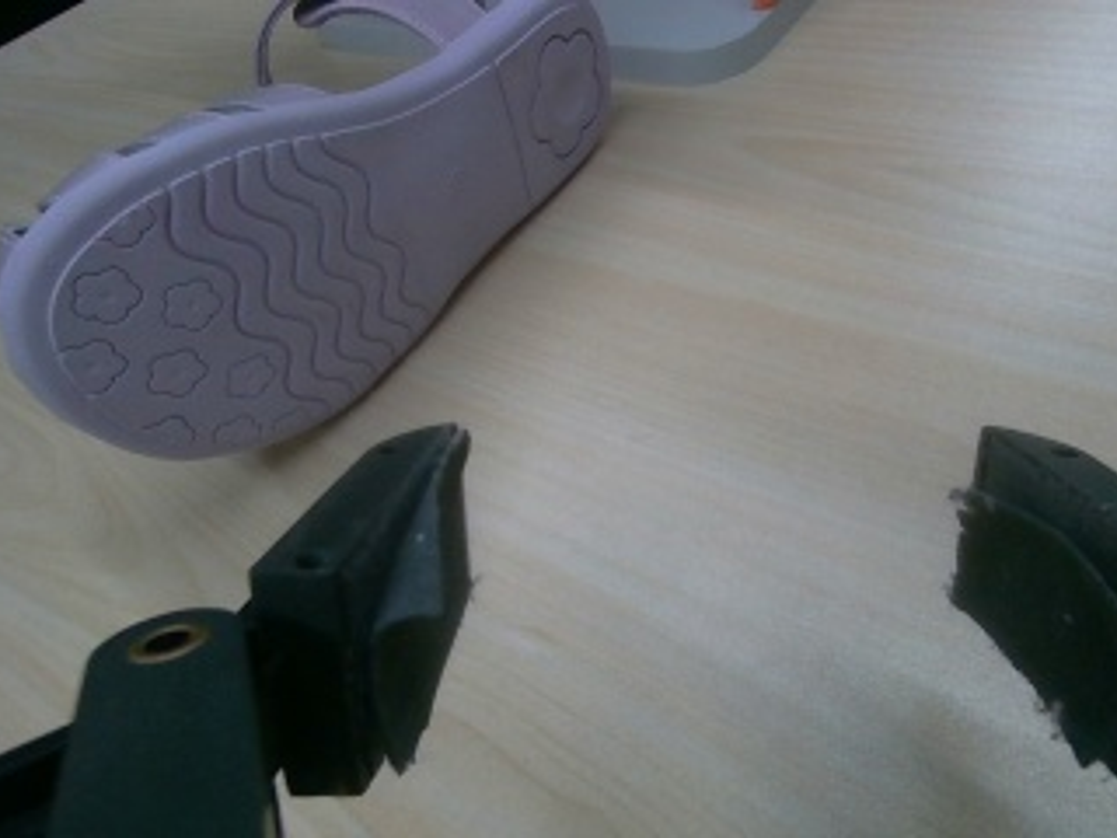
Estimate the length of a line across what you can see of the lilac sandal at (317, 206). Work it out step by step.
Actual size ~ 6.6 cm
Edge pixels: (232, 102), (420, 332)
Size in pixels = sqrt((420 - 232)**2 + (332 - 102)**2) = 297 px
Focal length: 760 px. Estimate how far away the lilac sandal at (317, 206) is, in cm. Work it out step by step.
Distance from the camera = focal length * actual size / size in pixels = 760 * 6.6 / 297 = 16.9 cm
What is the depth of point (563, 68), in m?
0.215
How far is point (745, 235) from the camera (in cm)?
20.5
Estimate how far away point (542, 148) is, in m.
0.219
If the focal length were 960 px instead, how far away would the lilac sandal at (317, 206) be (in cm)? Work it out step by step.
Distance from the camera = focal length * actual size / size in pixels = 960 * 6.6 / 297 = 21.3 cm
